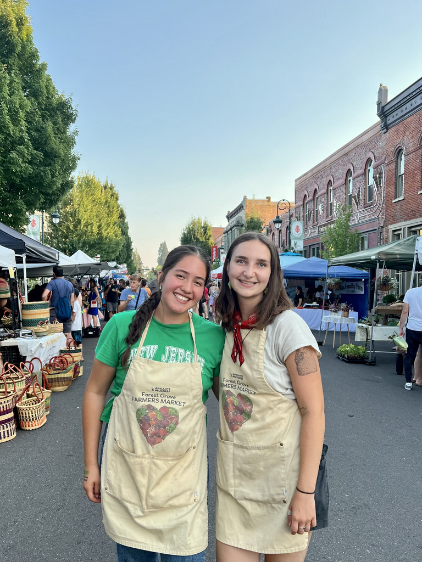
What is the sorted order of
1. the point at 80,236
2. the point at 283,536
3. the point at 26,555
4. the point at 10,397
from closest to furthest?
the point at 283,536, the point at 26,555, the point at 10,397, the point at 80,236

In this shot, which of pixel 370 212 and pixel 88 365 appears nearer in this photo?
pixel 88 365

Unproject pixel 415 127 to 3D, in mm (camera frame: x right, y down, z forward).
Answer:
(8070, -6071, 15508)

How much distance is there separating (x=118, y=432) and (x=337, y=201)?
2345 centimetres

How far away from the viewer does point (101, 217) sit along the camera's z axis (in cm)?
3475

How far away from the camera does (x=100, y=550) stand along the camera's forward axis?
2605mm

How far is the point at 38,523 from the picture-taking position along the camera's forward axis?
9.50 ft

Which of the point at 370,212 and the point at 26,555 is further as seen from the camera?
the point at 370,212

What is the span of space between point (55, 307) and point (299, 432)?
8.26 m

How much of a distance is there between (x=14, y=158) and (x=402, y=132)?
48.7 feet

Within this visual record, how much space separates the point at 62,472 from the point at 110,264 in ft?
48.7

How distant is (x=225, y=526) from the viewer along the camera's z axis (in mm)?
1616

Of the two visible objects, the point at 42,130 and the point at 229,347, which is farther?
the point at 42,130

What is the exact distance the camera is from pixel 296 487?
1.55 metres

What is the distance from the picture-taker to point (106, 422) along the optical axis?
5.81 feet

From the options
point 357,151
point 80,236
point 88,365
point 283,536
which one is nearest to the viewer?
point 283,536

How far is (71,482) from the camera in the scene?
11.6ft

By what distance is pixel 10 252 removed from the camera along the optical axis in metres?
6.18

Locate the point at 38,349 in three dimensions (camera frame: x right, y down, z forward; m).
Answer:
(-2.73, 1.09, 6.19)

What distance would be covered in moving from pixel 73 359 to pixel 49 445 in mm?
2748

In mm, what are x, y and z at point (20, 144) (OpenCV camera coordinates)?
(-5948, -4270, 12219)

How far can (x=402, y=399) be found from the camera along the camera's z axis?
6.23 metres

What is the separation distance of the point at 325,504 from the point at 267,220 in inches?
2149
